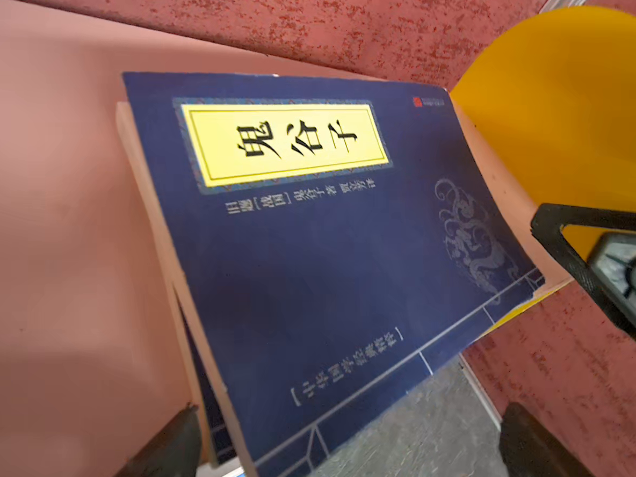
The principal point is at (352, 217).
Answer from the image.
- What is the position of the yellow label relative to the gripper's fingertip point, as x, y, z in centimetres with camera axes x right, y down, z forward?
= (-3.8, -7.8, 4.5)
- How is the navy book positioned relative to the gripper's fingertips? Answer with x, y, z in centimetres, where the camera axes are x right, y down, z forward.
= (-0.2, -3.5, 4.5)
